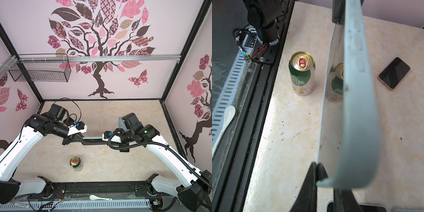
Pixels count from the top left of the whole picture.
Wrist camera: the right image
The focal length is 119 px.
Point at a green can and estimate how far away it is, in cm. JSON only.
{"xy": [302, 73], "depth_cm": 27.7}
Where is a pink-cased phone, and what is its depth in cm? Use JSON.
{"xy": [393, 73], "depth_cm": 45.3}
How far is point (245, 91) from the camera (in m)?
0.346
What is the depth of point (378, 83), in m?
0.437
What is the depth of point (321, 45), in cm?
46.2
